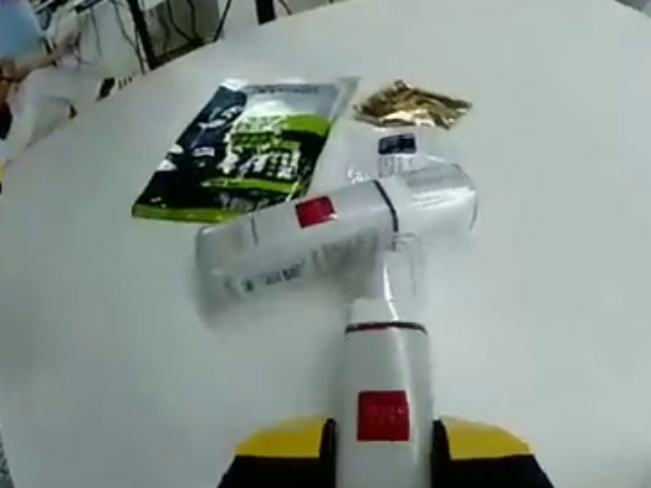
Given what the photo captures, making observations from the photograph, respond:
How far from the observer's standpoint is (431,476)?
0.290 ft

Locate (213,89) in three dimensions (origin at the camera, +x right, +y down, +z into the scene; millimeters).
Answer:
(-105, -138, 315)

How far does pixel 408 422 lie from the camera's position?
0.10 meters

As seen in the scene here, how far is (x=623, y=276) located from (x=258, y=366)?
17.4cm

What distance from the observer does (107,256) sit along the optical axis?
0.20 meters

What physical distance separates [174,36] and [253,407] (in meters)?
2.17

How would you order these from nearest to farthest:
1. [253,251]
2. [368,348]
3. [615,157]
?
[368,348] → [253,251] → [615,157]

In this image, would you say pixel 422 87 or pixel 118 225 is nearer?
pixel 118 225

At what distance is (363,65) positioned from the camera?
1.010 feet

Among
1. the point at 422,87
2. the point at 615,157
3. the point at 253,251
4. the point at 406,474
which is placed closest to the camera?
the point at 406,474

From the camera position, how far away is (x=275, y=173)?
0.22 m

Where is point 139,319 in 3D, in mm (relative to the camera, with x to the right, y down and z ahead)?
(-92, 36, 168)

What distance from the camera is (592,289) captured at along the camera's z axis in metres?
0.14

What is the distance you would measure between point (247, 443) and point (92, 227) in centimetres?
19.8

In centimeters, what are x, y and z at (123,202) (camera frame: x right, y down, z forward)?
(-13.6, -2.8, 23.0)

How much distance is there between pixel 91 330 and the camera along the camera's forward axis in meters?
0.17

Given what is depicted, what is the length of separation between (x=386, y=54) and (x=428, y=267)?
9.60 inches

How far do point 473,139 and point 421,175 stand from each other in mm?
82

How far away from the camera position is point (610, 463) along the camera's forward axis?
0.09 metres

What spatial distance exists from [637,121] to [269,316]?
0.32 meters

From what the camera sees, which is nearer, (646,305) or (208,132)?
(646,305)

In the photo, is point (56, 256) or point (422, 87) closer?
point (56, 256)

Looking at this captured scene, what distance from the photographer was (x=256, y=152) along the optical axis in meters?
0.23
